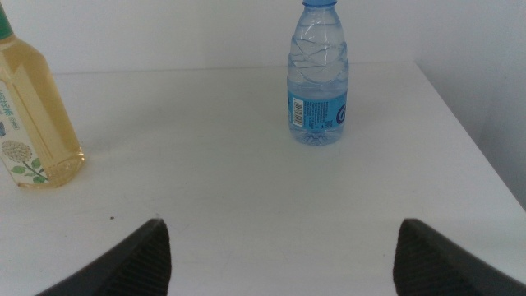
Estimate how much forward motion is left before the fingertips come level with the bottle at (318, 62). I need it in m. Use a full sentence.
Along the tool axis, the bottle at (318, 62) sits beyond the tool tip by 0.270 meters.
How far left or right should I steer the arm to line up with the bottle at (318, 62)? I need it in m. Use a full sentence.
To be in line with the bottle at (318, 62), the fingertips should slide 0.046 meters to the right.
